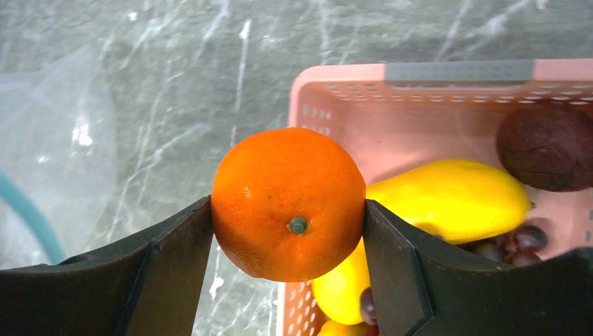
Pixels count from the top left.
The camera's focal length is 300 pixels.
How far is it from the dark round fruit seen at [549, 147] over to the point at [355, 34]? In cm, please.
=> 17.9 centimetres
From where this photo was taken, how far away is the dark round fruit seen at [549, 147]? In cm, please.
=> 18.4 centimetres
Which has the larger distance to the camera, the point at [99, 180] or the point at [380, 23]?
=> the point at [99, 180]
